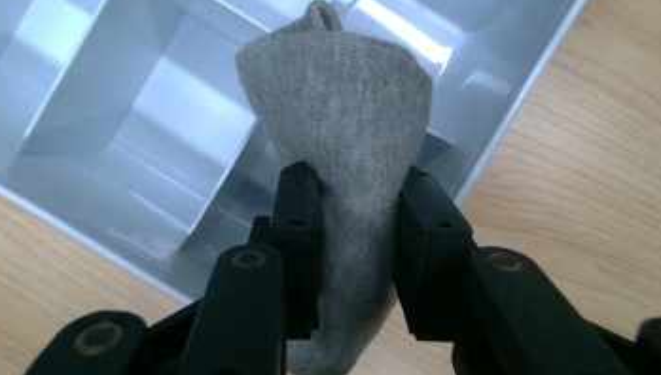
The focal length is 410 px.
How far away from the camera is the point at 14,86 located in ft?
0.582

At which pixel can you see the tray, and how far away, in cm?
(519, 93), 11.3 cm

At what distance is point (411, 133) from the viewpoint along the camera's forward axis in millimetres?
87

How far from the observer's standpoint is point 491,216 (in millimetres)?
195

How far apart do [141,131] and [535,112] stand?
18.2 centimetres

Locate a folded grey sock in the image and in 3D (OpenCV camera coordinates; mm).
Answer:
(339, 116), at (2, -14, 82)

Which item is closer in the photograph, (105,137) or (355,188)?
(355,188)

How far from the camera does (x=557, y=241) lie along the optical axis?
0.649 feet

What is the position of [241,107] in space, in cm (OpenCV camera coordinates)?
(-4.1, -3.7, 18.6)

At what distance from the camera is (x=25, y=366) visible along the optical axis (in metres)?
0.189

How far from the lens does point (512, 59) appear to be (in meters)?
0.133

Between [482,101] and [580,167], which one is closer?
[482,101]

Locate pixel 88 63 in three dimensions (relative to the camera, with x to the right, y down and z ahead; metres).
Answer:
(-0.083, -0.043, 0.138)

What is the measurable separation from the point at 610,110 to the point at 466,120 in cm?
10.4

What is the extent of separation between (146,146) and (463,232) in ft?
0.514

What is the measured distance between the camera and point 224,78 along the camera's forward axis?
0.606 ft

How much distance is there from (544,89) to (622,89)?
37 mm

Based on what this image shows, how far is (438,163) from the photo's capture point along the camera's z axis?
0.140m

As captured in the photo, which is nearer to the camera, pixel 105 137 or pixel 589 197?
pixel 105 137
